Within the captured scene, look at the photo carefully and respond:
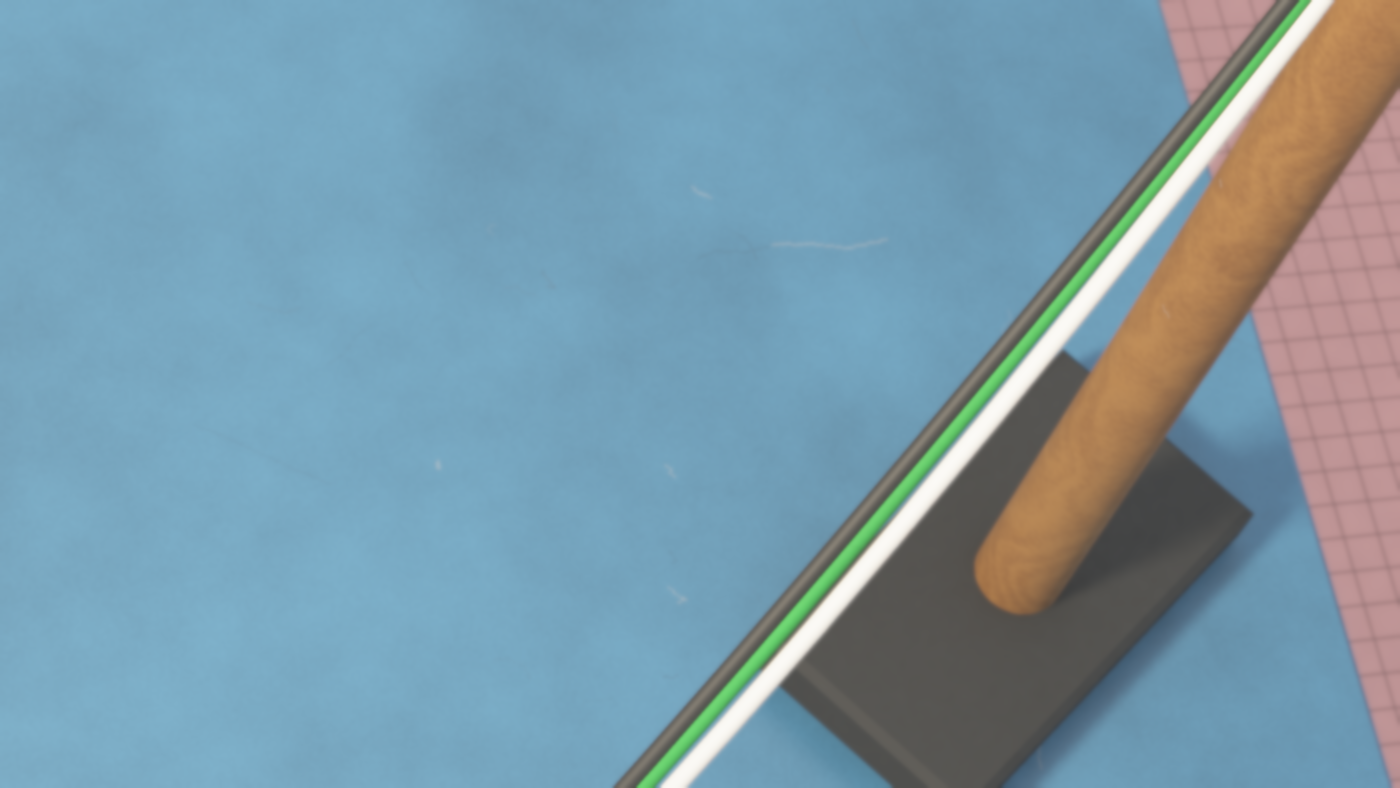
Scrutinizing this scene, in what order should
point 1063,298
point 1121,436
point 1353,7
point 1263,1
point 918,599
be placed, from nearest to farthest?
point 1063,298, point 1353,7, point 1121,436, point 918,599, point 1263,1

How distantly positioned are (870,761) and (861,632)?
0.090 ft

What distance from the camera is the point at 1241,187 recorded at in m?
0.872

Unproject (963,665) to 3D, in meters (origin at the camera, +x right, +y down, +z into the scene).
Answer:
(0.056, 0.058, 1.010)

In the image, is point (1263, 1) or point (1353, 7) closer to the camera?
point (1353, 7)

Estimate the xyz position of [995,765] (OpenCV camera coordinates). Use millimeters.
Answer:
(63, 79, 1001)

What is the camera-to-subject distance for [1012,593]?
1.013 m

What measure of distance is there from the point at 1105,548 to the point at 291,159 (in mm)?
200

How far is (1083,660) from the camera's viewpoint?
101.8 centimetres

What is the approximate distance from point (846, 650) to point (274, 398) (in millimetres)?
135

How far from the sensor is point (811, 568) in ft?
2.442

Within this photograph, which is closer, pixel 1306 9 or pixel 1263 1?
pixel 1306 9

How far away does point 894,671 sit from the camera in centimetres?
100.6

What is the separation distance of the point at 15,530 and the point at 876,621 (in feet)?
0.602

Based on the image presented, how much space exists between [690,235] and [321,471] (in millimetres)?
107

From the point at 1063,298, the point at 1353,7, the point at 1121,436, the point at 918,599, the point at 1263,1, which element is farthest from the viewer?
the point at 1263,1

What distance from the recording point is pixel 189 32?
1.059 metres

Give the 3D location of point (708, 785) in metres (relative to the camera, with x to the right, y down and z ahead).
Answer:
(0.002, 0.083, 1.000)

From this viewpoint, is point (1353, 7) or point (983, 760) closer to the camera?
point (1353, 7)

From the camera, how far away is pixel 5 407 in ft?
3.295

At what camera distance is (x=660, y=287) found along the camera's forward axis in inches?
41.56

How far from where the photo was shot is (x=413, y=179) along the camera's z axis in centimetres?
105.4

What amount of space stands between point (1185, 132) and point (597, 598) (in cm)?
31.6
